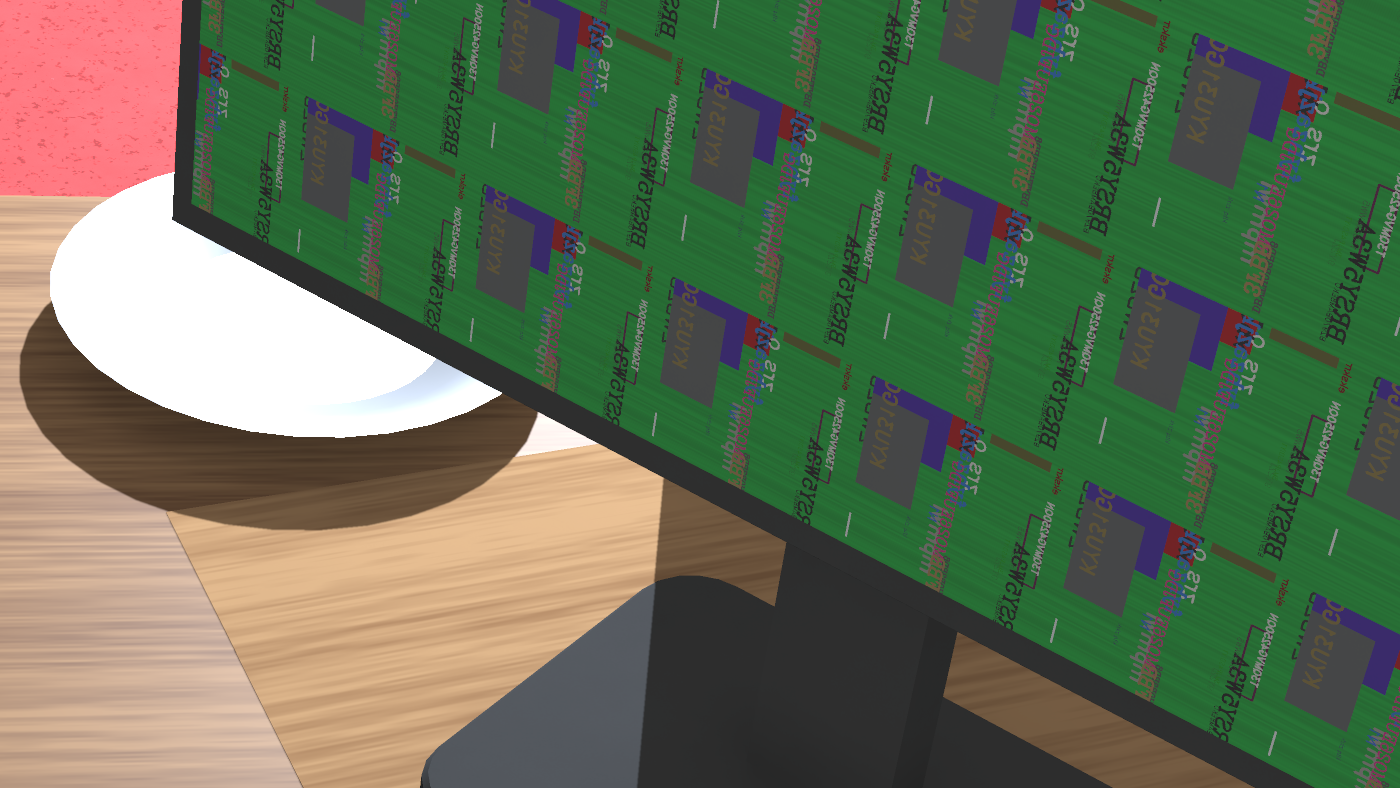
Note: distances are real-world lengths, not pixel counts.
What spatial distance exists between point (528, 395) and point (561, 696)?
0.112m

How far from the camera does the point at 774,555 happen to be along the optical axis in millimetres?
1237

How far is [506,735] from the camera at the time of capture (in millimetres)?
1118

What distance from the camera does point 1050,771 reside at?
114.0 cm

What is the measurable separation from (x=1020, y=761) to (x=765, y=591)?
0.419 ft

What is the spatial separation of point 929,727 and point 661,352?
15.8cm

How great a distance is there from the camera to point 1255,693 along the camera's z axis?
3.187 ft

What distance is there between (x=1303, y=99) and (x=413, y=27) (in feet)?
1.024

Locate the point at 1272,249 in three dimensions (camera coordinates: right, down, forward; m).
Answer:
(0.157, -0.040, 0.904)

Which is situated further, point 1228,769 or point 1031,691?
point 1031,691

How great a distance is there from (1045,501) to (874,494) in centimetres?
6.2

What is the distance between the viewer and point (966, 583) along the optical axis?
3.343 feet

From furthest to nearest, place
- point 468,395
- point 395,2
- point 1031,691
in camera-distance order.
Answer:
point 468,395 → point 1031,691 → point 395,2

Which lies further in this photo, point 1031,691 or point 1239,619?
point 1031,691

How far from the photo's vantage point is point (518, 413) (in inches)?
50.85

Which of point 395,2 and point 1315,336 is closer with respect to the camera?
point 1315,336

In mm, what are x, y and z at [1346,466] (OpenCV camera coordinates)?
(180, 20, 919)

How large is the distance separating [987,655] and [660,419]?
202 mm

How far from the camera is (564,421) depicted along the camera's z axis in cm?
109.2

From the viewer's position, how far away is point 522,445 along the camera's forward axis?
1.274m

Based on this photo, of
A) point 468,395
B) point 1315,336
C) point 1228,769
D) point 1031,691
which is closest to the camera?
point 1315,336

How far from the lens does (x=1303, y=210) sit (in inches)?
35.16

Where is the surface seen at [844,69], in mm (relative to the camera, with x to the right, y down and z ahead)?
(42, -95, 964)
